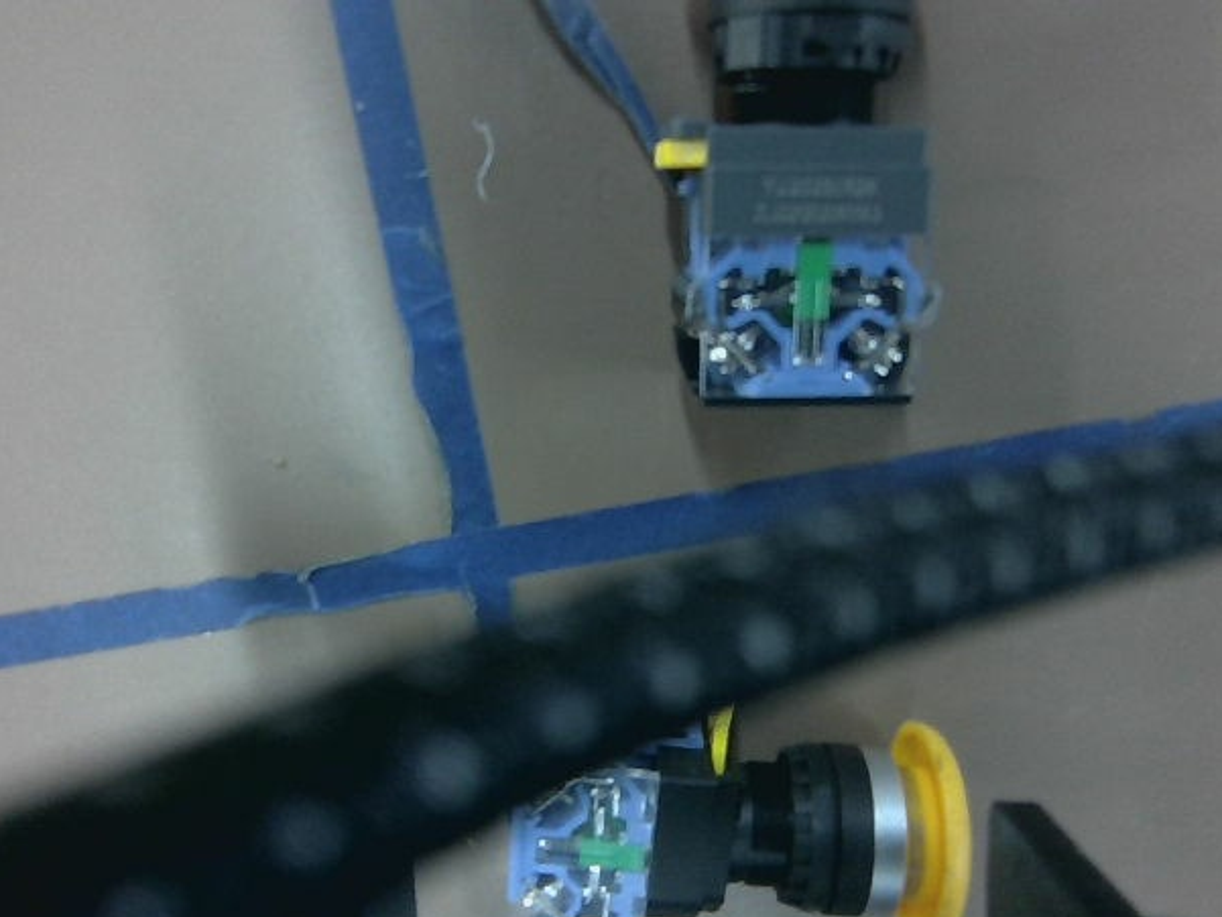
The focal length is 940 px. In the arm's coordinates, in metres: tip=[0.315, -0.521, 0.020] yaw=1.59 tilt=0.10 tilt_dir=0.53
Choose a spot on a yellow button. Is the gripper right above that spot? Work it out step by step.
Yellow button: at (798, 865)
Spot straight below the gripper: (692, 829)
Gap right in the image ≈ 0.019 m
Gap up in the image ≈ -0.007 m
Image right, in the arm's axes = (cos(yaw), sin(yaw)) = (cos(1.59), sin(1.59)) = (-0.019, 1.000)
Image up, in the arm's axes = (-sin(yaw), cos(yaw)) = (-1.000, -0.019)
Move = gap right × image right + gap up × image up = 0.019 × (-0.019, 1.000) + (-0.007) × (-1.000, -0.019) = (0.007, 0.019) m
Goal = tip + move = (0.315, -0.521) + (0.007, 0.019) = (0.322, -0.502) m
Distance to move = √(0.007² + 0.019²) = 0.02025 m
Lined up (within 0.02 m)? 0.02025 ≥ 0.02, so no
